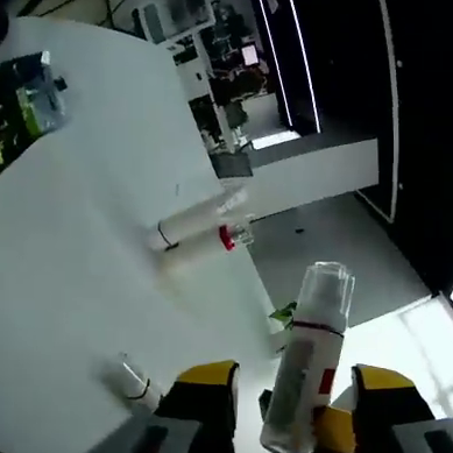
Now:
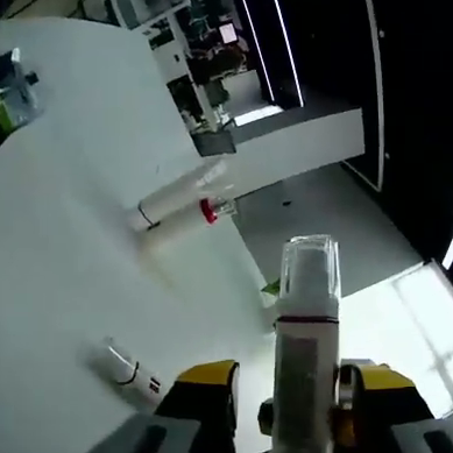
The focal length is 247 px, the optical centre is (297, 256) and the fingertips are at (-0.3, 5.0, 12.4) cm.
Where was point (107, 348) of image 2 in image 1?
[121, 363]
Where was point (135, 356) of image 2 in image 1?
[147, 373]
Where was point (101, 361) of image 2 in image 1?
[114, 376]
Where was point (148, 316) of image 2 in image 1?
[161, 335]
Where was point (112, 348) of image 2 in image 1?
[125, 364]
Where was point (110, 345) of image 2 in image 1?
[123, 360]
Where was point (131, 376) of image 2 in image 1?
[141, 392]
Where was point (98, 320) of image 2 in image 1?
[112, 335]
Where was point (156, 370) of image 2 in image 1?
[165, 387]
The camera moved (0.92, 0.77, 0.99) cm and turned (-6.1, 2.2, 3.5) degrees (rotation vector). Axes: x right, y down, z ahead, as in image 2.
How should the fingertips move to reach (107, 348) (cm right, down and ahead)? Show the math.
Same point in image 1: (121, 363)
Lens distortion: too large to triangulate
Depth by eye ~ 16.5 cm
Right of the camera ~ -17.5 cm
Down from the camera ~ 8.5 cm
Offset = (right, down, depth) - fingertips = (-17.5, 8.5, 16.5) - (-0.3, 5.0, 12.4) = (-17.2, 3.5, 4.1) cm
Between the fingers? no
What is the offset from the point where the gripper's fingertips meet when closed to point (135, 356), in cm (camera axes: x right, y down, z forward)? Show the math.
Same point in image 1: (147, 373)
Lens distortion: too large to triangulate
Depth by eye ~ 22.6 cm
Right of the camera ~ -19.0 cm
Down from the camera ~ 11.8 cm
Offset = (right, down, depth) - fingertips = (-19.0, 11.8, 22.6) - (-0.3, 5.0, 12.4) = (-18.7, 6.8, 10.2) cm
Between the fingers? no
